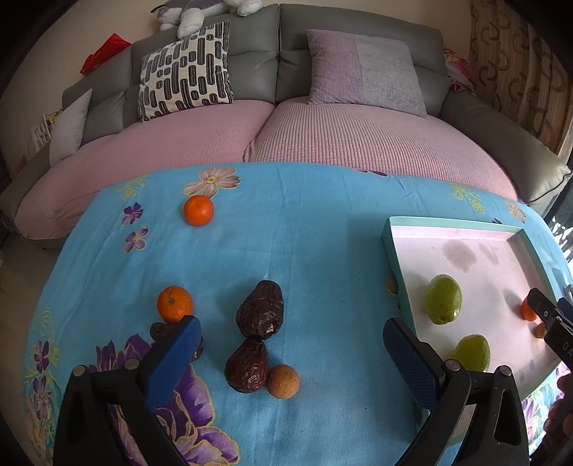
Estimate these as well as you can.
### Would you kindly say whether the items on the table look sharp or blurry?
The items on the table look reasonably sharp and easy to make out.

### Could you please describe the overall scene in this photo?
Several fruit-like items rest on a table covered with a blue floral cloth, and some more lie in a shallow tray on the right. Black gripper parts reach in from the lower edge and the right side. Behind the table is a grey sofa with pink striped covers and several cushions.

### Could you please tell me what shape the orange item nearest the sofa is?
It is round, like a ball.

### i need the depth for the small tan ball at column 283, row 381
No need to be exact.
0.13 m

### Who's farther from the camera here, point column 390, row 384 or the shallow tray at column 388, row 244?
The shallow tray at column 388, row 244

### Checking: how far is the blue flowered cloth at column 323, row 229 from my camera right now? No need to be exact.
0.24 m

